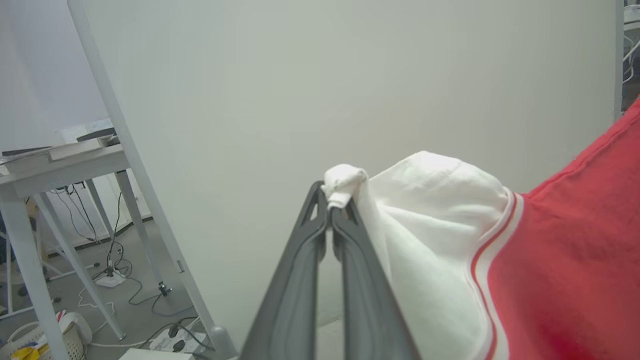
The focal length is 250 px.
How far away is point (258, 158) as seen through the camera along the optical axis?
1.681 ft

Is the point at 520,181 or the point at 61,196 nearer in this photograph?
the point at 520,181

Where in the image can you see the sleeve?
[425,240]

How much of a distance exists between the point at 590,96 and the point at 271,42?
29.11 inches

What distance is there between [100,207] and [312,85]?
2.489 m

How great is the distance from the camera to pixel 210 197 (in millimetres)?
520

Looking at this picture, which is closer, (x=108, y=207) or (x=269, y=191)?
(x=269, y=191)

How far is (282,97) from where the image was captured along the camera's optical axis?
491 millimetres

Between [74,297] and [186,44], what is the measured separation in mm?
1881

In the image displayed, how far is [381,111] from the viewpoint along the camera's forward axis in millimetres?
523

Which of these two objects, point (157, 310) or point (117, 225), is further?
point (117, 225)

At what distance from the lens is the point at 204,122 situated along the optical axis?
48.0 cm

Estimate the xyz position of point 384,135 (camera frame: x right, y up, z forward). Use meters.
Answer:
(0.143, 0.079, 0.539)

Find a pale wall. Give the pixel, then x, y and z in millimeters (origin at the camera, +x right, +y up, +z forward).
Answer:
[300, 75], at (-39, 191, 487)

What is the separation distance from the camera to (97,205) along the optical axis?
2.014 metres

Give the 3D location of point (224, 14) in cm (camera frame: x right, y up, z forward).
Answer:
(-17.9, 29.4, 45.1)

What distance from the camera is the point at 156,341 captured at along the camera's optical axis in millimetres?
860

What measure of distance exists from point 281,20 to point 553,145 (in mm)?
714

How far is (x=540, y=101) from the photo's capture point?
0.560 m
